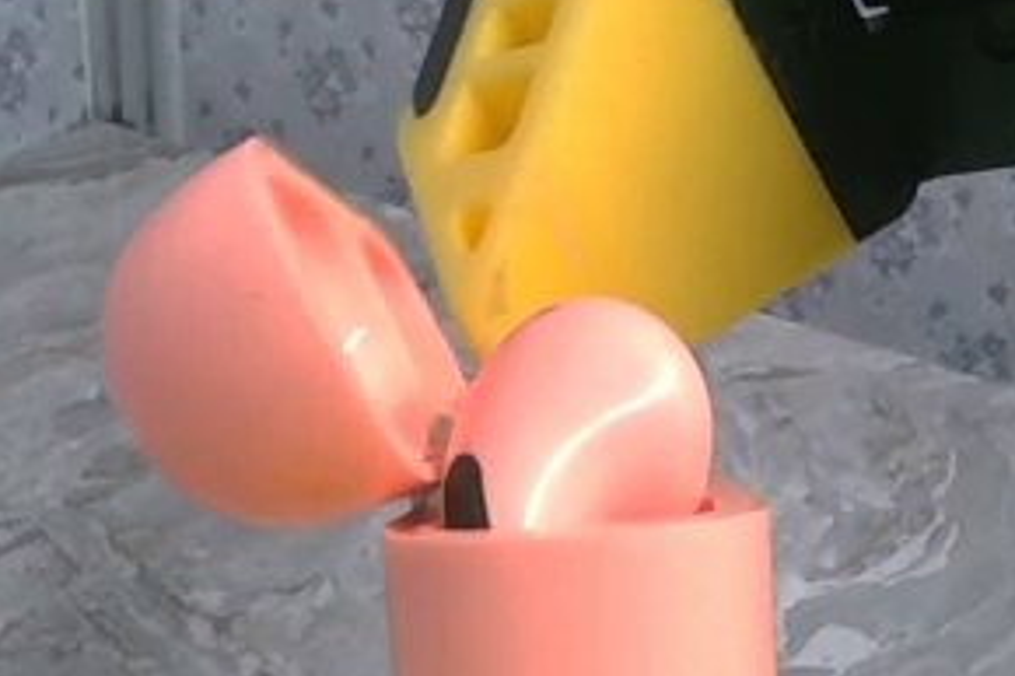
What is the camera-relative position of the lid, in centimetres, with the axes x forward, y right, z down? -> (6.8, -1.5, 0.0)
